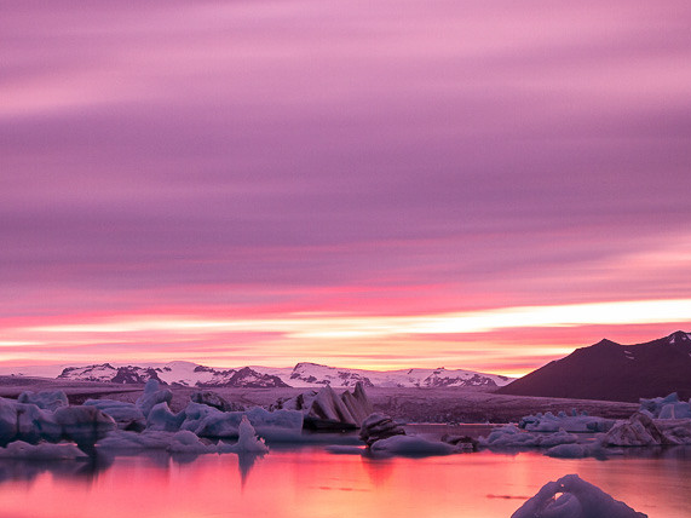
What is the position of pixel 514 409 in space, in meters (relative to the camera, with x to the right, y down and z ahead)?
(13.05, 11.60, 78.97)

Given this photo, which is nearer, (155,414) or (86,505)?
(86,505)

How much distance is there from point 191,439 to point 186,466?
6.01m

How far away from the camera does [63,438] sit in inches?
1223

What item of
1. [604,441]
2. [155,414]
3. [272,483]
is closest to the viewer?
[272,483]

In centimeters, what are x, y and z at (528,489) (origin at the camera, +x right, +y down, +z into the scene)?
(291, 367, 1636)

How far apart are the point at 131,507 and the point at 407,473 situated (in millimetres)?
8108

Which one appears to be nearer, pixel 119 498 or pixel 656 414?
pixel 119 498

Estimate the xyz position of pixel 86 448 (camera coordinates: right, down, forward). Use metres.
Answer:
(-7.05, 5.18, 28.72)

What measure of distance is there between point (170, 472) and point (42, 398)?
12778 millimetres

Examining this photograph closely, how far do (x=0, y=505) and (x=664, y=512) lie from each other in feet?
27.7

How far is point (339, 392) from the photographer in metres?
39.0

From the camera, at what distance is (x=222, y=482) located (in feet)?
58.4

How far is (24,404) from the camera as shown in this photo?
95.8 feet

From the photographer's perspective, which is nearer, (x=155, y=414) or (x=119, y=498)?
(x=119, y=498)

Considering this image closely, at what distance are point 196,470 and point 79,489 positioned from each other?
5.02 metres

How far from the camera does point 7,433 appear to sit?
28.6 meters

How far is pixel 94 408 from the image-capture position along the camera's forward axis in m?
31.0

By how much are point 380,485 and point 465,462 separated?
7.43m

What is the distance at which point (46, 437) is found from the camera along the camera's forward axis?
2950 cm

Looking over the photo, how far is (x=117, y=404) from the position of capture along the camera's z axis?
38.4 meters

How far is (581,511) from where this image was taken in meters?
10.6

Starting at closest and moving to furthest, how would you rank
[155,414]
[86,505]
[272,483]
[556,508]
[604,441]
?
[556,508] → [86,505] → [272,483] → [604,441] → [155,414]
